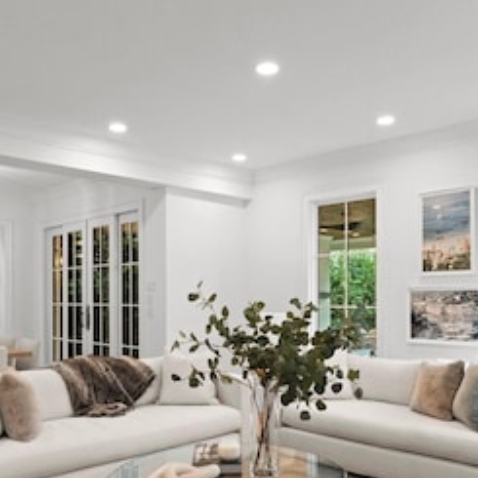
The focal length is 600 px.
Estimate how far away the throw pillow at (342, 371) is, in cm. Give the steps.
Endpoints: (341, 350), (341, 400)
Real span ≈ 38.3 cm
Apparent span = 400 − 350 = 50 px
Distance = focal length × real span / apparent span = 600 × 38.3 / 50 = 459.6 cm
